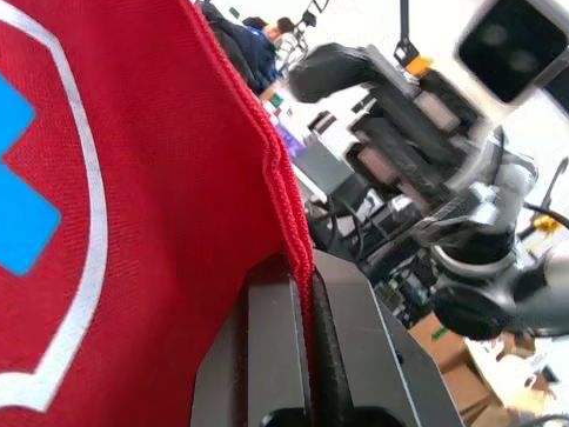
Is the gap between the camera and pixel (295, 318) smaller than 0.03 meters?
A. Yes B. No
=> B. No
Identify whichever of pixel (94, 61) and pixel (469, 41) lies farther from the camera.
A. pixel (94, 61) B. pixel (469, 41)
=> B. pixel (469, 41)
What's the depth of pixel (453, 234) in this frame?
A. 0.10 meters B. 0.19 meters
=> B. 0.19 meters
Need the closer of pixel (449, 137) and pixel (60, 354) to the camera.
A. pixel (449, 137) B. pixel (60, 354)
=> B. pixel (60, 354)
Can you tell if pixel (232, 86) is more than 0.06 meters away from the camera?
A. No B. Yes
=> B. Yes
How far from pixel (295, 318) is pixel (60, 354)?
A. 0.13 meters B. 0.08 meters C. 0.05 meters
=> C. 0.05 meters
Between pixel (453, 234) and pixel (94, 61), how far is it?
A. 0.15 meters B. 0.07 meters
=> A. 0.15 meters
